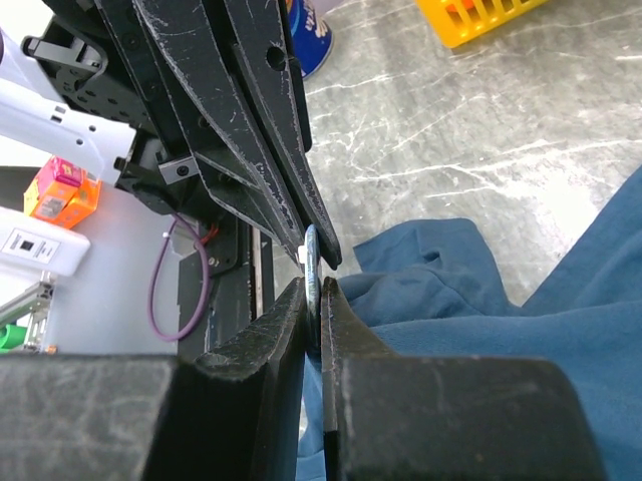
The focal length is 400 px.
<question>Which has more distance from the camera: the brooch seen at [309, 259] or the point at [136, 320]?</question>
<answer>point at [136, 320]</answer>
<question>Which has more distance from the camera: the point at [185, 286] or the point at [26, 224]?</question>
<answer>point at [26, 224]</answer>
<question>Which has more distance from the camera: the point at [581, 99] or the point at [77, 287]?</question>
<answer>point at [77, 287]</answer>
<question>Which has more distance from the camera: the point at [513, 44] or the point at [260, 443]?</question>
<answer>point at [513, 44]</answer>
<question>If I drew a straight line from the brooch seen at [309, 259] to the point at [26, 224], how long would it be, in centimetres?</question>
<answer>71.2</answer>
